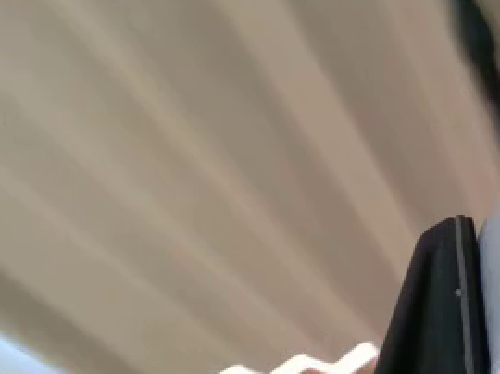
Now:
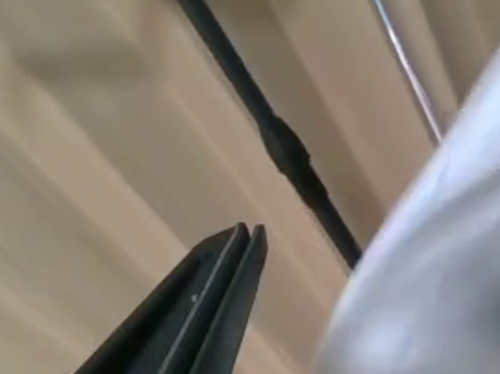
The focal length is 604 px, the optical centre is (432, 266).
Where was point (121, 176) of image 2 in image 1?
[300, 34]
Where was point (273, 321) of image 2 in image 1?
[418, 208]
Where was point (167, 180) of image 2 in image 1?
[343, 45]
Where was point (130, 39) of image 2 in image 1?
out of view
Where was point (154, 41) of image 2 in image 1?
out of view
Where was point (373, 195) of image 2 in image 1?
out of view
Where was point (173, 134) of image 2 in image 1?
out of view
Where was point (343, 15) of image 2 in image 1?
out of view
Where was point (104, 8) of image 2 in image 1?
out of view
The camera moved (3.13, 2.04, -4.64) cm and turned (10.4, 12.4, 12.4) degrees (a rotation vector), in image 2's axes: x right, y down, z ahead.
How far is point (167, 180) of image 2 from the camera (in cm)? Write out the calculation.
In image 1: (343, 45)
Lens distortion: small
Corrected for the turn = (343, 45) rotated by (-10.4, -12.4, -12.4) degrees = (175, 191)
Parallax in y = 191 - 180 = 11 px
Pixels from centre = 191 - 266 = -75 px
Depth = (focal length * move down - pixels from centre * move ahead) / parallax = (604 * 2.04 - (-75) * (-4.64)) / 11 = (1232.16 - 348) / 11 = 884.16 / 11 = 80.4 cm
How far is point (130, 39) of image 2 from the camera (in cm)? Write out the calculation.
In image 1: out of view, so can't triangulate
Depth by eye: about 69.3 cm
